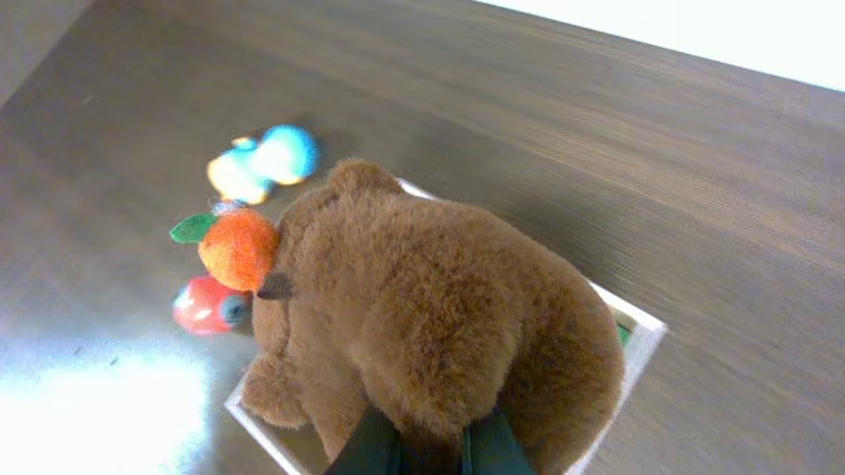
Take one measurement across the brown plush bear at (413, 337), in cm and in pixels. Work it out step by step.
Actual span ≈ 7.6 cm
Opposite edges: (290, 286), (612, 420)
Span in pixels = √((612 − 290)² + (420 − 286)²) = 349 px
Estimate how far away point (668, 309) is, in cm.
32.0
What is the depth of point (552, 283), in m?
0.087
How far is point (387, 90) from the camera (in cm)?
47.5
